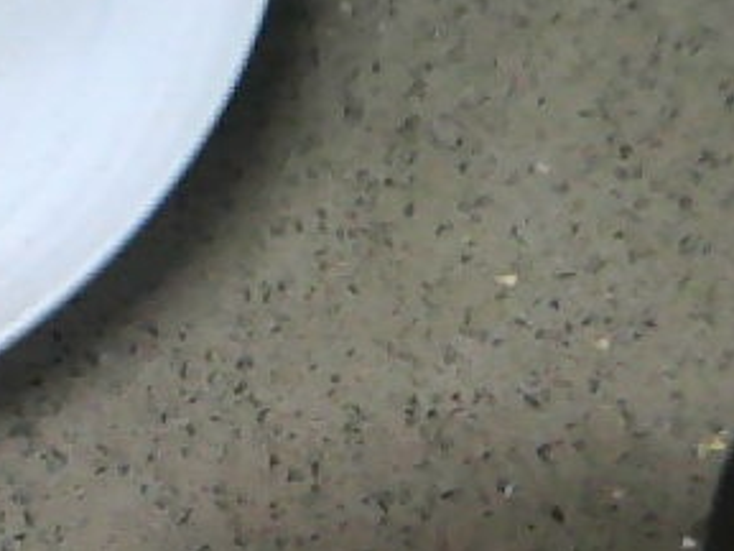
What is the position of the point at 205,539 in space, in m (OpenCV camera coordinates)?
(-0.028, 0.046, 0.216)

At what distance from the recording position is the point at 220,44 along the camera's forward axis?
0.733ft

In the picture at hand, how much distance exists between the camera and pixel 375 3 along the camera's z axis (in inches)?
10.09

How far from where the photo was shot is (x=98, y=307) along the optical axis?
0.762 ft

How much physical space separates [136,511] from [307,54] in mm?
97

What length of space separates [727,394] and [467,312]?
47mm

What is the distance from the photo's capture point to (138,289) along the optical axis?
23.3 cm

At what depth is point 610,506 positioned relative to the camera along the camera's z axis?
8.62 inches

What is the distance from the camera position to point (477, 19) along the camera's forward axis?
0.254 meters

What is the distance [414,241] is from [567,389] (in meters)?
0.039

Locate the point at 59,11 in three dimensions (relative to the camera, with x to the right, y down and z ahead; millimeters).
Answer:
(-63, -55, 255)

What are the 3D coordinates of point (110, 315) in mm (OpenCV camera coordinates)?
(-48, 7, 232)

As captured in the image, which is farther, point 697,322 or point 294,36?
point 294,36

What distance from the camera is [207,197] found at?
0.790 feet

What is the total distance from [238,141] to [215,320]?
0.037 meters

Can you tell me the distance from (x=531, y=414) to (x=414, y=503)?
0.026 meters

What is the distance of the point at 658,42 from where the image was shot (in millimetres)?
252

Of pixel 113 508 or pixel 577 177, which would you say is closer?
pixel 113 508

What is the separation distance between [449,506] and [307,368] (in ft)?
0.115

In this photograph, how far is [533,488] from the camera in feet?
0.722
